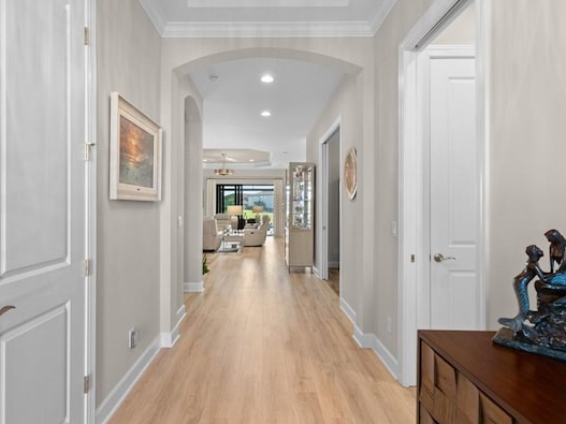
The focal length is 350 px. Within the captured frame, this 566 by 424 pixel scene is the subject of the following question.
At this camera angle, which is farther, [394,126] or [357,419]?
[394,126]

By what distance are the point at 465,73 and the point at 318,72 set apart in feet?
6.70

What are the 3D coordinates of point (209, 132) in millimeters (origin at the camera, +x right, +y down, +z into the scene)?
(-1580, -1709, 7391)

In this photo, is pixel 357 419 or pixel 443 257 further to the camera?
pixel 443 257

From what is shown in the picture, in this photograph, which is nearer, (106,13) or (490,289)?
(490,289)

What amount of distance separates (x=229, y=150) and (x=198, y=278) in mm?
5164

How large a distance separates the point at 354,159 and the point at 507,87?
222cm

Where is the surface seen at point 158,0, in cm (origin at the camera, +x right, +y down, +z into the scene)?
(-97, -165, 264)

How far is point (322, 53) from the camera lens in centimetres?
308

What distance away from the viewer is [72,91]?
1600mm

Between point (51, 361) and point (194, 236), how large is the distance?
3566 mm

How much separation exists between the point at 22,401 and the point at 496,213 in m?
2.07

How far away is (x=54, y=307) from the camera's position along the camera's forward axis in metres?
1.50

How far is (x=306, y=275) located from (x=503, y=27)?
5470mm

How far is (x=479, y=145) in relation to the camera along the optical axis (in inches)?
65.3

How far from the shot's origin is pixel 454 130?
2521 mm

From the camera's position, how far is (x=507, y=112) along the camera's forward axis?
4.89 ft

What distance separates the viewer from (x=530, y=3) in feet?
4.49

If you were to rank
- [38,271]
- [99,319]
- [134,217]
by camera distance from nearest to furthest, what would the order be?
[38,271]
[99,319]
[134,217]

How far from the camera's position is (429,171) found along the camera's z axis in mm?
2516

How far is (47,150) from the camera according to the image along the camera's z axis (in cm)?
143

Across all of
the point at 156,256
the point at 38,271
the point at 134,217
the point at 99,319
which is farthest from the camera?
the point at 156,256

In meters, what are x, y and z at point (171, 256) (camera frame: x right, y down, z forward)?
(-1.01, 0.40, 3.09)
